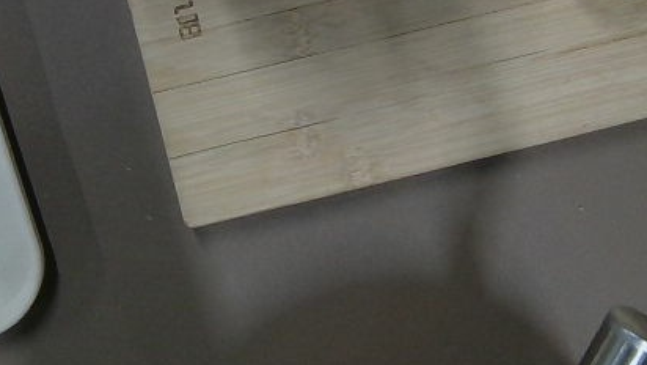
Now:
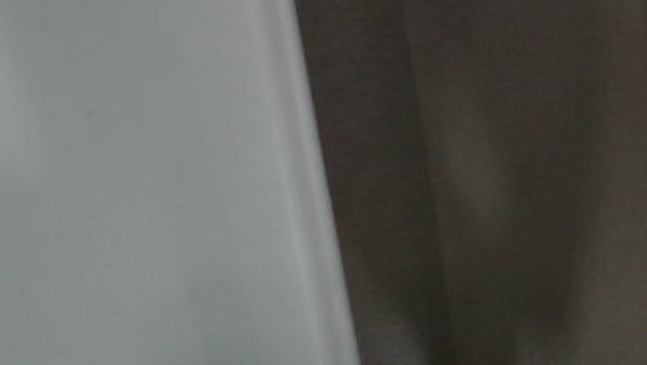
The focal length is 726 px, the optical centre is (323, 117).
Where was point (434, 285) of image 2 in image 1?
[46, 94]
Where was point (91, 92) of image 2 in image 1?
out of view
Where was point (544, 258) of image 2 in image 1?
[94, 77]
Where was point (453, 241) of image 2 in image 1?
[51, 73]
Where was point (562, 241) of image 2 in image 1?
[101, 68]
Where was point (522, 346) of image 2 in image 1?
[91, 120]
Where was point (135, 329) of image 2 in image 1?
out of view
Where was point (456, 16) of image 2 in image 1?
out of view
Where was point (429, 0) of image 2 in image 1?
out of view
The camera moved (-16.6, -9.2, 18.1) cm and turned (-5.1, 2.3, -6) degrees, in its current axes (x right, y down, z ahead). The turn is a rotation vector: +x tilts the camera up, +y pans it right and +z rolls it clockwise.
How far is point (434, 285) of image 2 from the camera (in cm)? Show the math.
In image 1: (46, 94)
Lens distortion: small
Without the rotation = (46, 94) rotated by (5.1, -2.3, 6) degrees = (17, -3)
Disparity in x = 17 - 434 = -417 px
Pixels from centre = 17 - 323 = -306 px
Depth = (focal length × move right - pixels from centre × move ahead) / disparity = (726 × (-16.6) - (-306) × 18.1) / (-417) = (-12051.6 - (-5538.6)) / (-417) = -6513 / (-417) = 15.6 cm
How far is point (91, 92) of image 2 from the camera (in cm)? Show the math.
In image 1: out of view, so can't triangulate
Estimated depth ≈ 14.8 cm
